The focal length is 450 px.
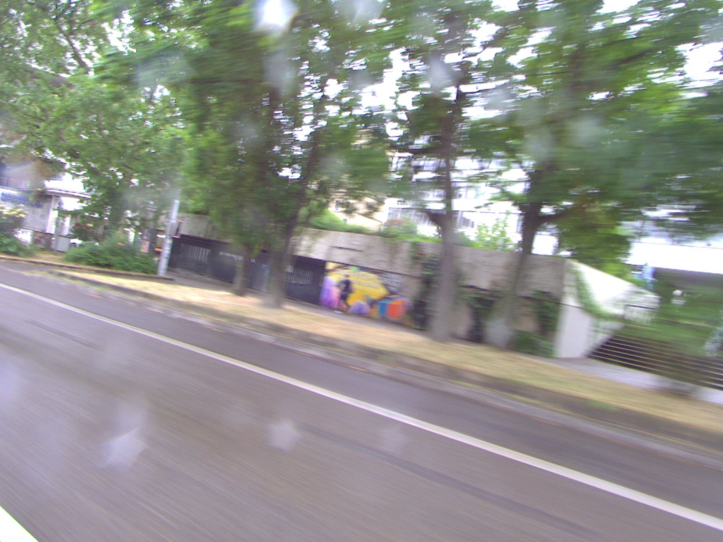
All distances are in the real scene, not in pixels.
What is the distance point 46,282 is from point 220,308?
278 inches

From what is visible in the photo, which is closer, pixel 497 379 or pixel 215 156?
pixel 497 379

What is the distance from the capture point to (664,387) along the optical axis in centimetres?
728

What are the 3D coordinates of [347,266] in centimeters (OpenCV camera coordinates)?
(-71, -20, 2223)

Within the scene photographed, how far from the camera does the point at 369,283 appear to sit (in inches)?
830

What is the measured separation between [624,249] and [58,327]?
42.0 ft

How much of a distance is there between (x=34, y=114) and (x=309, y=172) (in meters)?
20.5

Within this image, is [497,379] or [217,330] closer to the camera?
[497,379]

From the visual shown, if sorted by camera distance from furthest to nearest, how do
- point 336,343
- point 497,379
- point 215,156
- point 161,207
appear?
point 161,207
point 215,156
point 336,343
point 497,379

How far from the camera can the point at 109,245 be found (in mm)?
23125

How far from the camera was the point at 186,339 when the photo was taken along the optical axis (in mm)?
8436

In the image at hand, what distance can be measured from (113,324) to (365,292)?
1319 cm

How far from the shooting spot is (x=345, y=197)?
49.9 ft

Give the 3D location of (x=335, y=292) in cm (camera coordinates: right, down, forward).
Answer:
(-130, 106, 2247)

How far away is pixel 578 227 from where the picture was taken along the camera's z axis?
10.1 m

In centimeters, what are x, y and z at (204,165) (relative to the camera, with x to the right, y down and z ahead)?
(-464, -299, 1346)

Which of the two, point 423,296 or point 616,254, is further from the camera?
point 423,296

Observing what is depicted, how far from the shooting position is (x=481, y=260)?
17.6m

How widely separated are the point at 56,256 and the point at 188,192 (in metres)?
14.9

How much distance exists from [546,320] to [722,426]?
9438 millimetres

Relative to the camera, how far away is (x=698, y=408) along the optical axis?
6.60m

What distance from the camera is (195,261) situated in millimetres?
35555

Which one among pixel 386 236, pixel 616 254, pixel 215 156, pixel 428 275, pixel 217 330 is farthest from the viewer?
pixel 386 236
